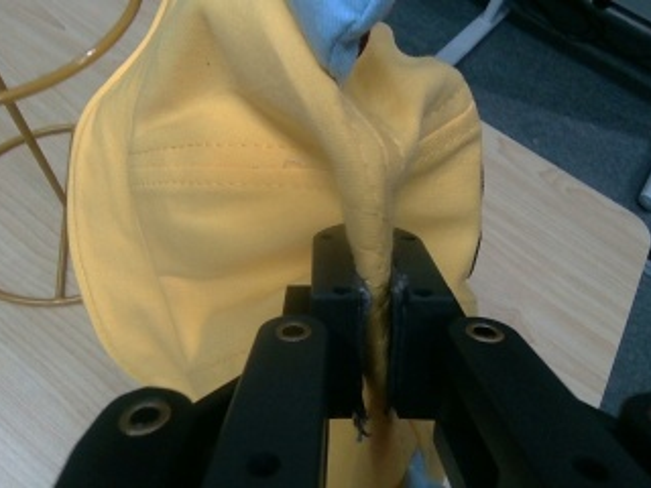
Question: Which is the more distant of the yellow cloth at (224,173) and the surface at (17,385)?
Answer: surface at (17,385)

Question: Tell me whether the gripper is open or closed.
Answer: The gripper is closed on the yellow fabric.

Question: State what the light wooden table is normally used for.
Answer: Placing things on

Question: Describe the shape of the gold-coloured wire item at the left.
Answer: It is made of thin, curved loops joined by straighter rods.

